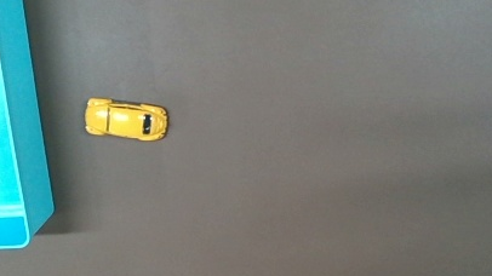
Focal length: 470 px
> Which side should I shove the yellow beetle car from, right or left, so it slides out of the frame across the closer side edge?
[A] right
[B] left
A
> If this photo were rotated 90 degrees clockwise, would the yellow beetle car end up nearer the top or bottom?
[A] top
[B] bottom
A
